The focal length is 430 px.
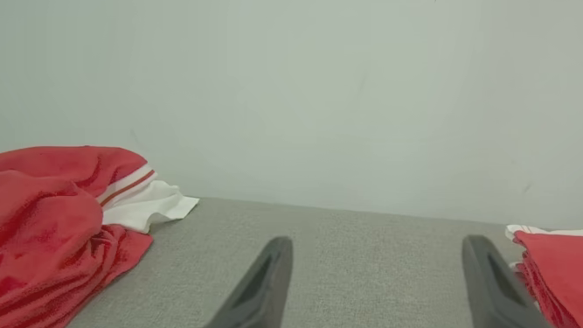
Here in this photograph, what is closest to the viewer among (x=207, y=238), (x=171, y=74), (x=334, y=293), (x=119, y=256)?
(x=334, y=293)

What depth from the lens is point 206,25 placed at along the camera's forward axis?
0.619 m

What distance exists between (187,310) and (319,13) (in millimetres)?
428

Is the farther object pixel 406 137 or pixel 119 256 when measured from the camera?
pixel 406 137

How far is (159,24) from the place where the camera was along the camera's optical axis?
630mm

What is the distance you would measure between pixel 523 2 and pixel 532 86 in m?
0.108

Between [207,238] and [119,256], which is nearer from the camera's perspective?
[119,256]

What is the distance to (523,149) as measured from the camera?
1.915 ft

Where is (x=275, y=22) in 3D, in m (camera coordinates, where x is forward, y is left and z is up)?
(0.603, 0.016, 0.182)

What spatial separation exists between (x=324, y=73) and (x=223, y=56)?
138mm

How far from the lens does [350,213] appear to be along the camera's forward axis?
0.476m

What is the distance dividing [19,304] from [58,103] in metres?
0.460

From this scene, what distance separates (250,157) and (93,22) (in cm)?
26.4

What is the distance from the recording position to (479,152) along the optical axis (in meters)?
0.596

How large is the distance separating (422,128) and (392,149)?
0.053 m

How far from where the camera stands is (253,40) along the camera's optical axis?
0.614 m

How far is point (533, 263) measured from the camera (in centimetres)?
27.5

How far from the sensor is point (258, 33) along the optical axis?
0.610 m

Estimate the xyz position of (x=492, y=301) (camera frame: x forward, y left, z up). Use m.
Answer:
(0.076, -0.040, -0.027)

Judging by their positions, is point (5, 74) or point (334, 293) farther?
point (5, 74)

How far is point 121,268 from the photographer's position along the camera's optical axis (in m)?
0.351

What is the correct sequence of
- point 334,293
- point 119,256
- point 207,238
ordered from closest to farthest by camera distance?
point 334,293, point 119,256, point 207,238

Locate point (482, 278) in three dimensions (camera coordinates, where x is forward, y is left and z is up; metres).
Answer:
(0.084, -0.041, -0.024)
